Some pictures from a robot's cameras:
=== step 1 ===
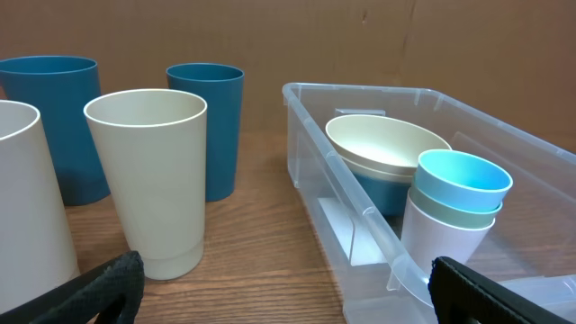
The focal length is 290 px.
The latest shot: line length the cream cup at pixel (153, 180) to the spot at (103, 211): 200 mm.
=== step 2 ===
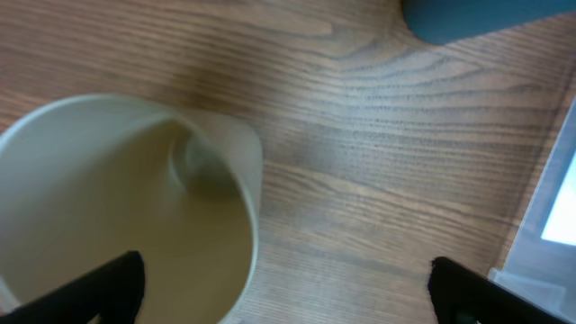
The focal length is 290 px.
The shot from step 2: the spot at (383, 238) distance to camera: 271 mm.
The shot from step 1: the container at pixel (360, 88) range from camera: 474 mm.
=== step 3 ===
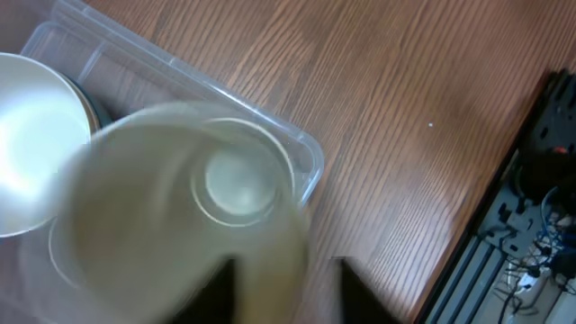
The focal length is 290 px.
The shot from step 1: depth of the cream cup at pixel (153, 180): 219 mm.
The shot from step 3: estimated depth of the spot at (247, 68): 373 mm.
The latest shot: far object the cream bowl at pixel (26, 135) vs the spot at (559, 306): The spot at (559, 306).
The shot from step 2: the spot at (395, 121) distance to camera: 252 mm.
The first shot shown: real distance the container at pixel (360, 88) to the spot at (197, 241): 342 mm.
